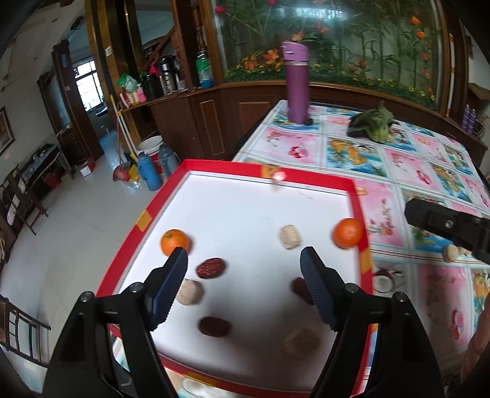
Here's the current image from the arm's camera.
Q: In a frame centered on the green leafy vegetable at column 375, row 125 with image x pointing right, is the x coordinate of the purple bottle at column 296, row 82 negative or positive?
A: negative
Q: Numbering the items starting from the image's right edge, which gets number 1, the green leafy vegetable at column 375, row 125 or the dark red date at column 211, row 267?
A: the green leafy vegetable
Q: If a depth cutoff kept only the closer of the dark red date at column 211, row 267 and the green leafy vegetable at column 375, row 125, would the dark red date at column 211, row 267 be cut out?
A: no
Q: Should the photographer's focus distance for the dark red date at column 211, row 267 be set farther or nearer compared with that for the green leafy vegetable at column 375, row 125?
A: nearer
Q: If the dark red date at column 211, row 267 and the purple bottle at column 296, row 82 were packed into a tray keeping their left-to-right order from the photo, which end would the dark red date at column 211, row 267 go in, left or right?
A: left
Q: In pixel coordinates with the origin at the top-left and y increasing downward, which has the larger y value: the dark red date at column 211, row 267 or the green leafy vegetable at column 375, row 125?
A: the dark red date
